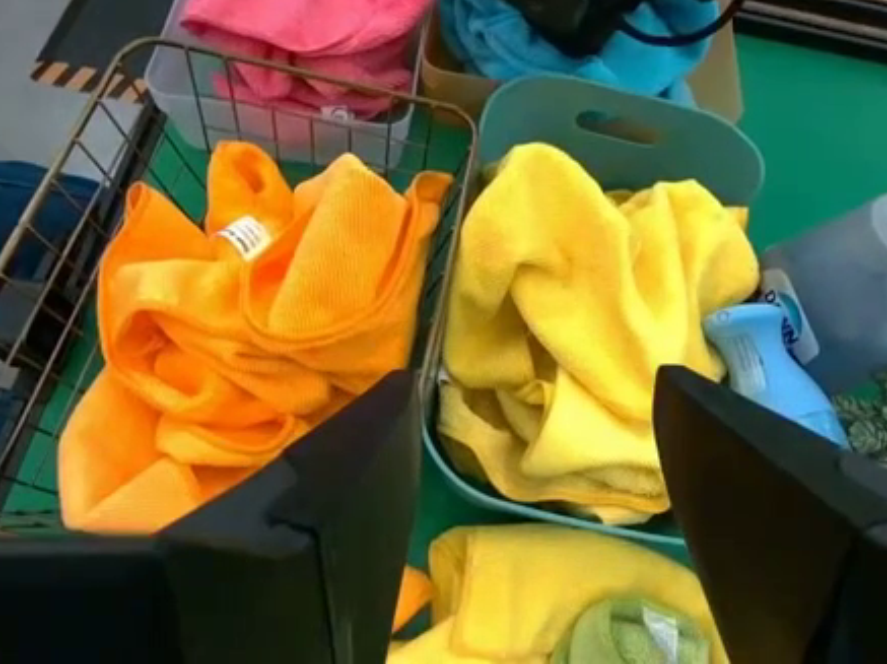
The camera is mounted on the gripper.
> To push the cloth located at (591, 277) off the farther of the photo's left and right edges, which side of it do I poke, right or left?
Right.
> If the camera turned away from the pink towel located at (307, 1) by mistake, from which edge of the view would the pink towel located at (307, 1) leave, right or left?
Left.
